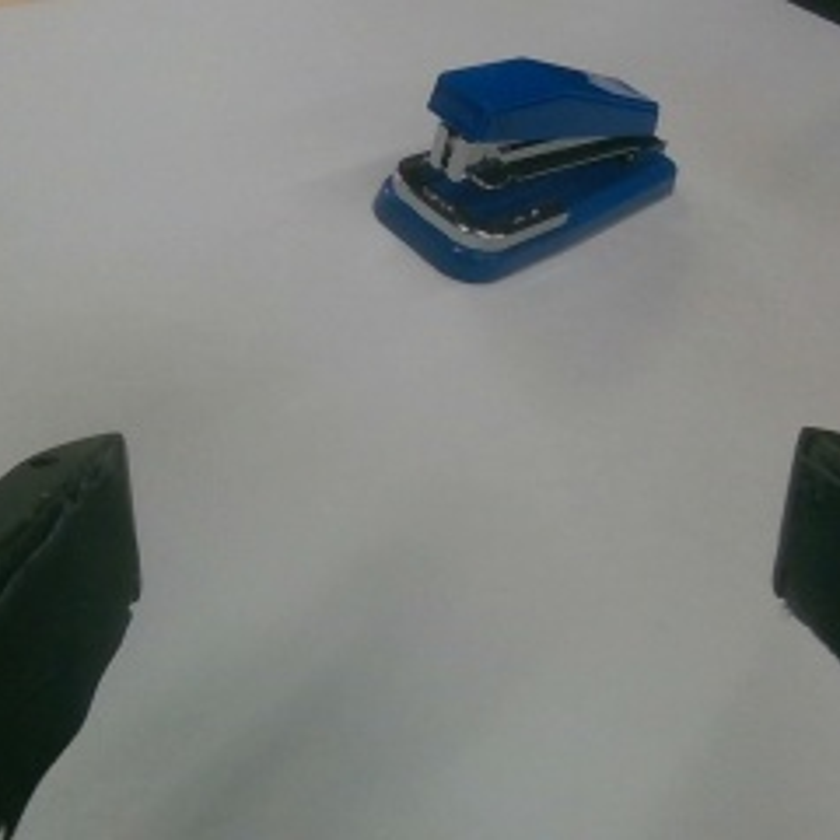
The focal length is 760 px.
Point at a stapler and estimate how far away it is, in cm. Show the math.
Location: (544, 166)
Endpoints: (475, 67), (558, 249)
Span in pixels = sqrt((558 - 475)**2 + (249 - 67)**2) = 200 px
Real span ~ 6.8 cm
Depth = focal length * real span / span in pixels = 760 * 6.8 / 200 = 25.8 cm
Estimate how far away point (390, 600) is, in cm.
17.6
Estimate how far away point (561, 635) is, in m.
0.178
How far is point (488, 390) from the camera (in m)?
0.227
